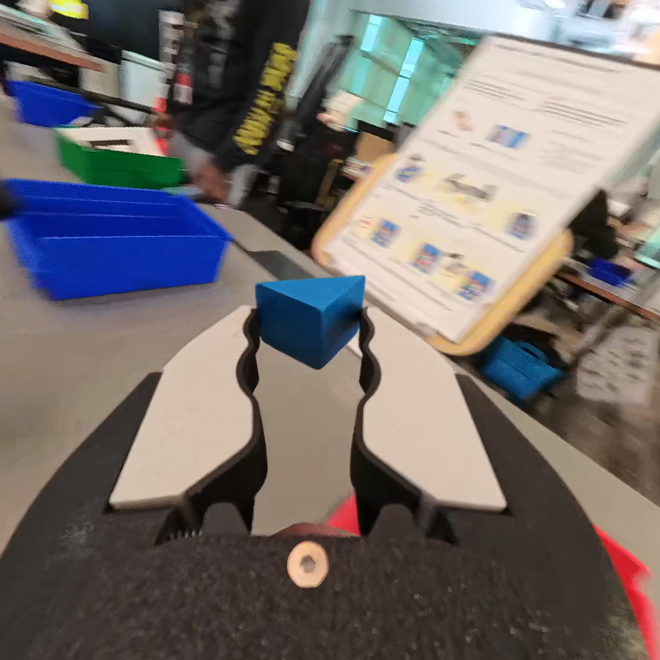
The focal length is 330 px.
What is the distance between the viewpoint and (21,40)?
130.1 centimetres

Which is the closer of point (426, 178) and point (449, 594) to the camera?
point (449, 594)

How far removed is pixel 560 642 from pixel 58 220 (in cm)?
76.0

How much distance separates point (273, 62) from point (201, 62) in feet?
0.852

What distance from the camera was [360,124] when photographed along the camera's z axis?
2.728 meters

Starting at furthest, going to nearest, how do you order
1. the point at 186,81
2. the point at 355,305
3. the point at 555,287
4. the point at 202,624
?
1. the point at 555,287
2. the point at 186,81
3. the point at 355,305
4. the point at 202,624

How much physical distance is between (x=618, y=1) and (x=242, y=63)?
16.486 feet

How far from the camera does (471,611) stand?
4.5cm

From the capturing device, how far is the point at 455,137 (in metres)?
0.557

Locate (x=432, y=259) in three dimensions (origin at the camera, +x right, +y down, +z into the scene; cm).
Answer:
(15.5, -10.9, 52.4)

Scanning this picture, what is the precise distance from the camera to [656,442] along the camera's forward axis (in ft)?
7.085

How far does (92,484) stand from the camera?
6.0cm

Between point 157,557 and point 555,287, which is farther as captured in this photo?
point 555,287

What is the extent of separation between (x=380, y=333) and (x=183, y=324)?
1.563 feet

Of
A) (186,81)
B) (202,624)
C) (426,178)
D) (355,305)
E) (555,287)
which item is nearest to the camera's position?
(202,624)

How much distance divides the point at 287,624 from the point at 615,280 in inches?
103.65

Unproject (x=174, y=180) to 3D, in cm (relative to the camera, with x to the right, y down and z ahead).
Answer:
(-51.4, -49.0, 106.4)

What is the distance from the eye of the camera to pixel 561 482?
2.65 inches

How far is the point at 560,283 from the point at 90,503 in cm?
523.5

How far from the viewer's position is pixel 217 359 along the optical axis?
95mm

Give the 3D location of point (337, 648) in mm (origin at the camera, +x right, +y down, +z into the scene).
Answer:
(1, 40, 41)

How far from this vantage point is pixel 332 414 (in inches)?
18.48
